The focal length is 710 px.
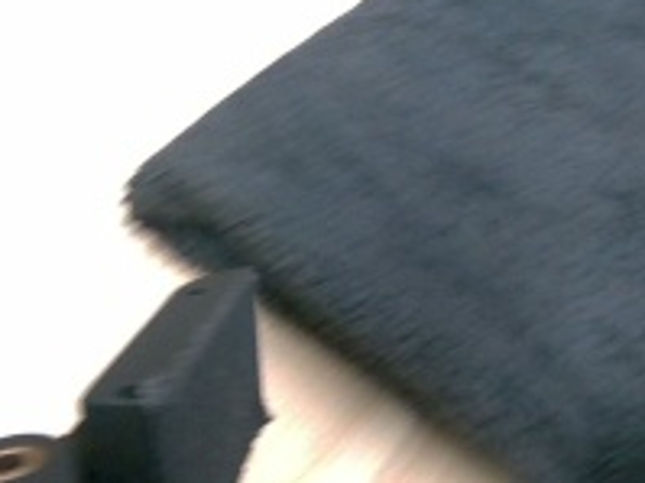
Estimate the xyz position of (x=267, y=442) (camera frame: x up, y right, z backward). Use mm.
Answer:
(-39, -10, -137)

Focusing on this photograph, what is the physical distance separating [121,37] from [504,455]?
150 millimetres

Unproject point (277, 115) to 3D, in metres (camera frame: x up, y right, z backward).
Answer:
(0.030, -0.010, -0.170)

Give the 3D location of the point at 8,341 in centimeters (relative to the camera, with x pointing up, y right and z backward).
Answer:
(-2.0, -6.2, -15.0)

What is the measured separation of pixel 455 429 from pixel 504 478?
0.013m

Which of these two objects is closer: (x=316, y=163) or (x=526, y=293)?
(x=526, y=293)

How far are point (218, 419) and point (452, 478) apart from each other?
6.8 centimetres

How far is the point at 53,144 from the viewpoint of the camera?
0.594ft

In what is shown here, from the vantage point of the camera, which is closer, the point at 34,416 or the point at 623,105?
the point at 34,416

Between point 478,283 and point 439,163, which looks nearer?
point 478,283

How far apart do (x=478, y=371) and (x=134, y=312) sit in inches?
2.87

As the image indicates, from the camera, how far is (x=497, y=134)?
6.52 inches

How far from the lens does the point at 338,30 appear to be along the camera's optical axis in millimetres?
187

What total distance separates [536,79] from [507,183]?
0.036 meters

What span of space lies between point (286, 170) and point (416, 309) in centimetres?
4.4

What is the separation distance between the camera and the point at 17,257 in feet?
0.531

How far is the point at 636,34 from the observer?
0.185 meters

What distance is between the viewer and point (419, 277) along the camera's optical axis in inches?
5.59

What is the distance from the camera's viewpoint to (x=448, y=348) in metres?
0.133

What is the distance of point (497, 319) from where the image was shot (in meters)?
0.133

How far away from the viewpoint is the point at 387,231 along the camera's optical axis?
0.151m
